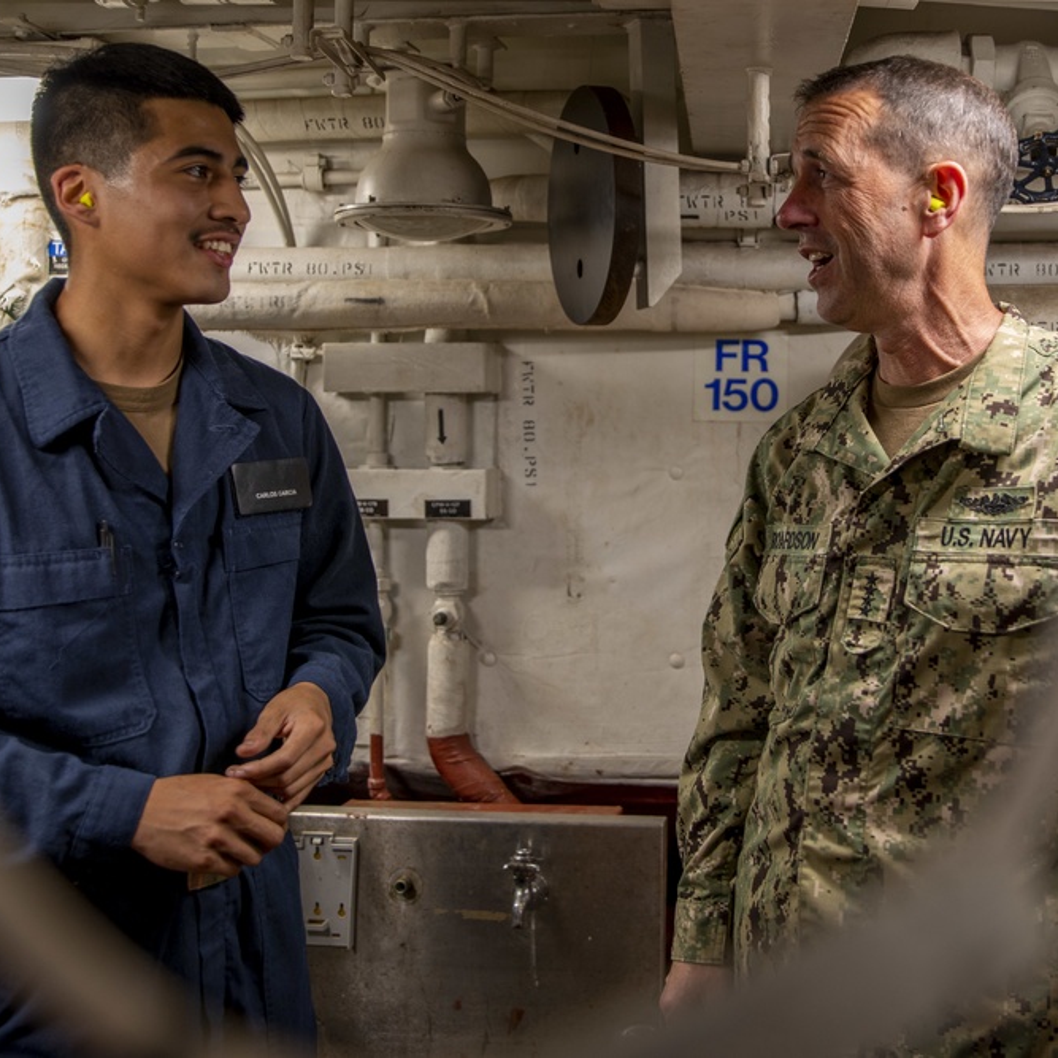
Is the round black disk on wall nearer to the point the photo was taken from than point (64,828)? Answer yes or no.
no
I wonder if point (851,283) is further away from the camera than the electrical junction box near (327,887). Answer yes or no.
no
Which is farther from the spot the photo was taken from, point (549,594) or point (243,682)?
point (549,594)
